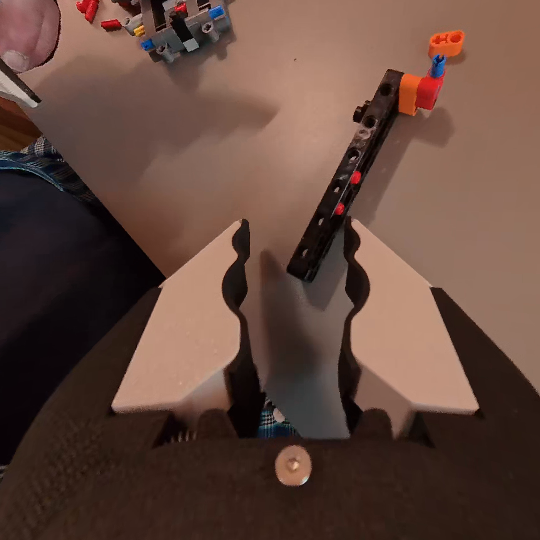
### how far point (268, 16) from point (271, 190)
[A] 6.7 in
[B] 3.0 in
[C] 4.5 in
C

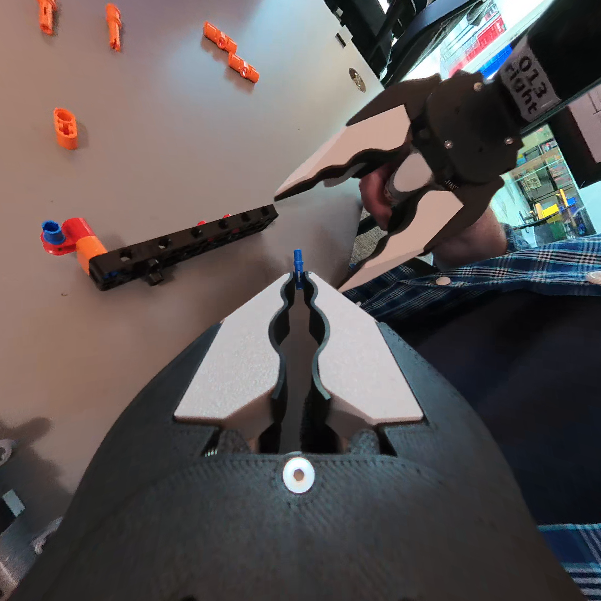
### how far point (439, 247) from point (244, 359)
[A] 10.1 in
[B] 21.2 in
A

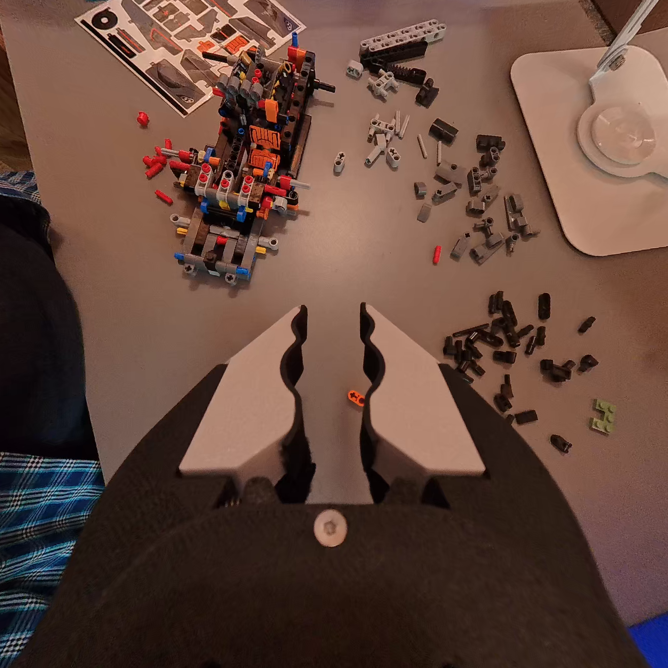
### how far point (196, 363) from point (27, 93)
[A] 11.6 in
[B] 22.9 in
A

